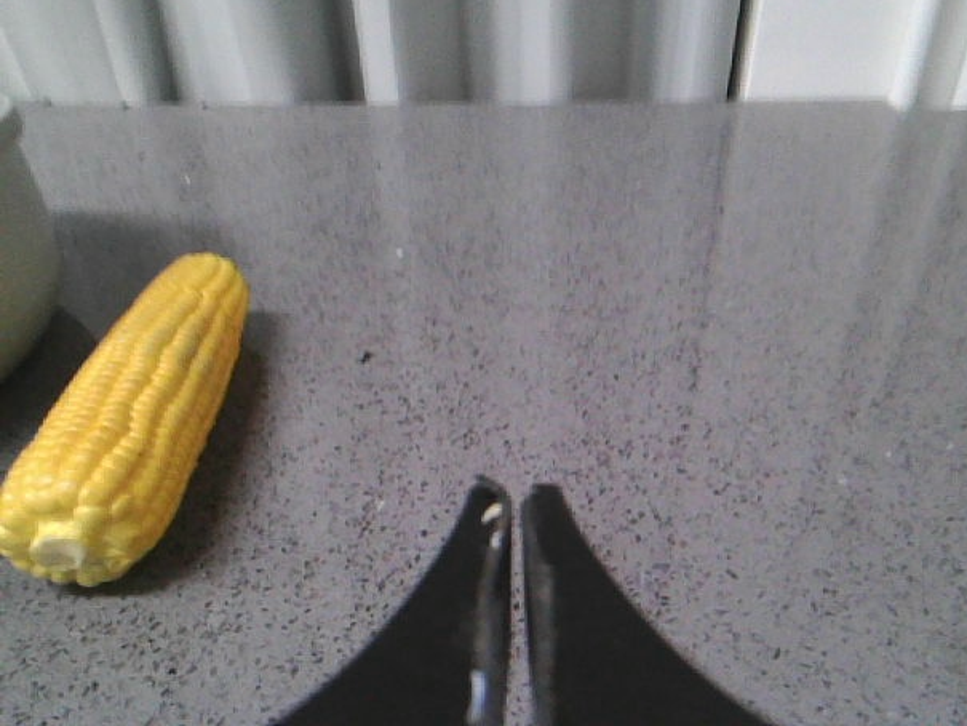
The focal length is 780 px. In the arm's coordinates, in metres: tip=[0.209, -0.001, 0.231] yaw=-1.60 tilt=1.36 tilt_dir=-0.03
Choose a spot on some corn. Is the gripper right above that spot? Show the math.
Corn: pixel (90, 494)
Going straight down, the gripper lands: below the image
Error right in the image ≈ -0.126 m
Error up in the image ≈ 0.090 m
Image right, in the arm's axes = (cos(yaw), sin(yaw)) = (cos(-1.60), sin(-1.60)) = (-0.029, -1.000)
Image up, in the arm's axes = (-sin(yaw), cos(yaw)) = (1.000, -0.029)
Move = error right × image right + error up × image up = -0.126 × (-0.029, -1.000) + 0.090 × (1.000, -0.029) = (0.094, 0.123) m
Target = tip + move = (0.209, -0.001) + (0.094, 0.123) = (0.303, 0.122) m
Distance to move = √(0.094² + 0.123²) = 0.155 m
Lined up (within 0.02 m)? 0.155 ≥ 0.02, so no
